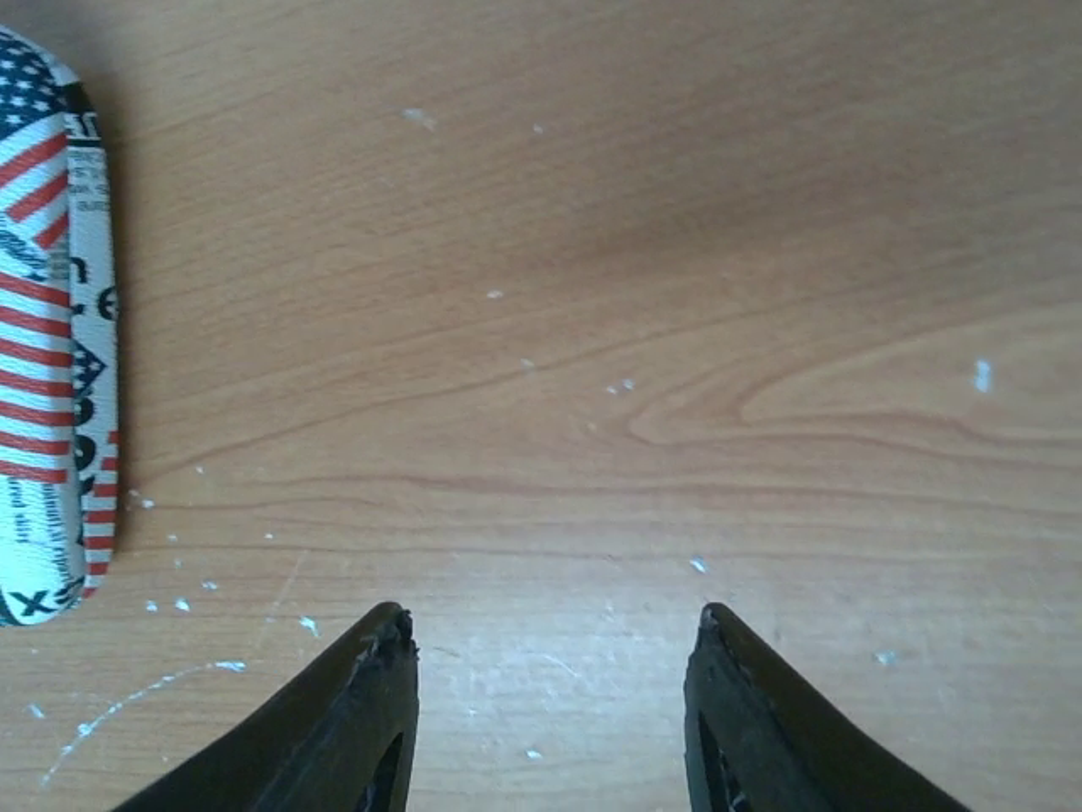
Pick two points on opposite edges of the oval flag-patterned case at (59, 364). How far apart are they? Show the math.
True size ≈ 15.0 cm
Edges: (59, 63), (59, 613)
Apparent size = 613 - 63 = 550 px
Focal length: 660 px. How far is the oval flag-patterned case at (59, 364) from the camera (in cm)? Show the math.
Depth = focal length · true size / apparent size = 660 · 15.0 / 550 = 18.0 cm
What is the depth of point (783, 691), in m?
0.07
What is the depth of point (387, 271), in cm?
16.9
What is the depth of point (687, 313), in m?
0.15
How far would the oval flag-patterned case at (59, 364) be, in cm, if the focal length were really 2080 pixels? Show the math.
Depth = focal length · true size / apparent size = 2080 · 15.0 / 550 = 56.7 cm
